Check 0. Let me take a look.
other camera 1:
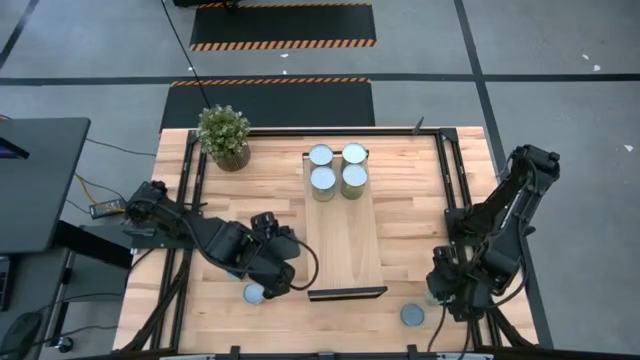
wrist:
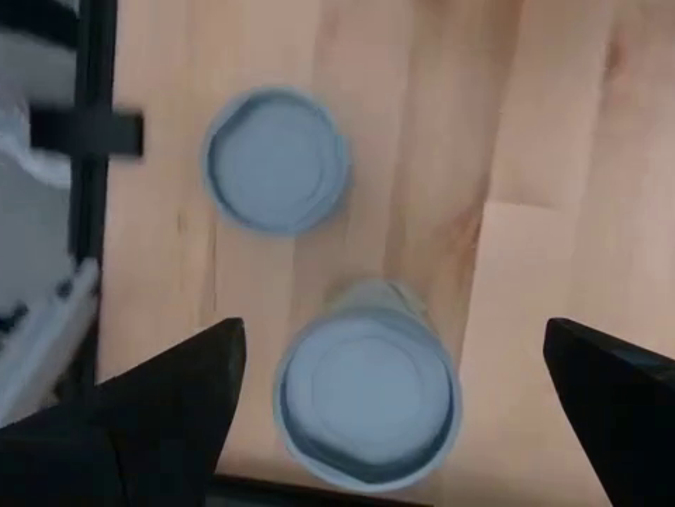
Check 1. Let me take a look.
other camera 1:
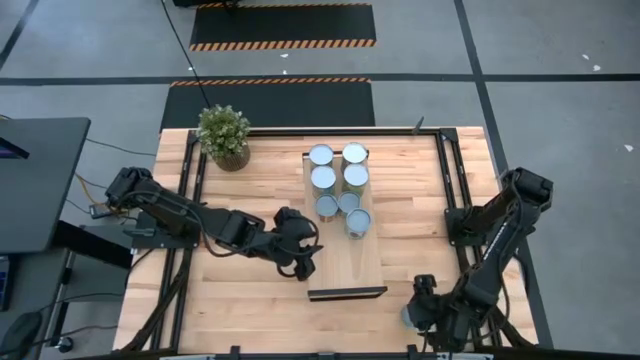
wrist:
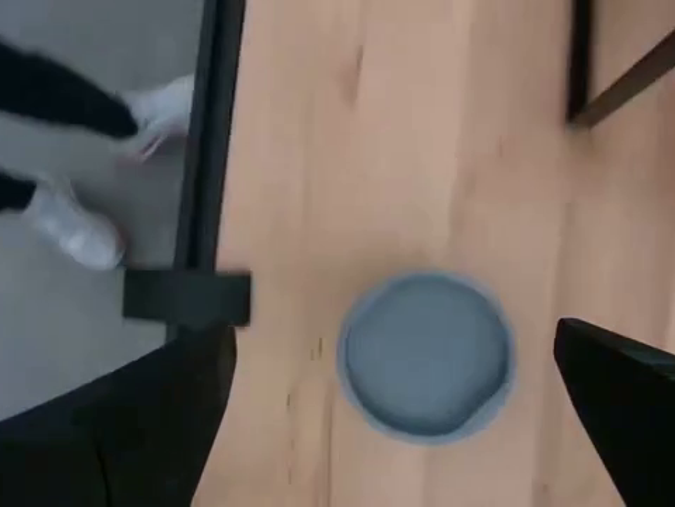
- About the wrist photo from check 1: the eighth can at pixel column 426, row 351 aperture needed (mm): 64
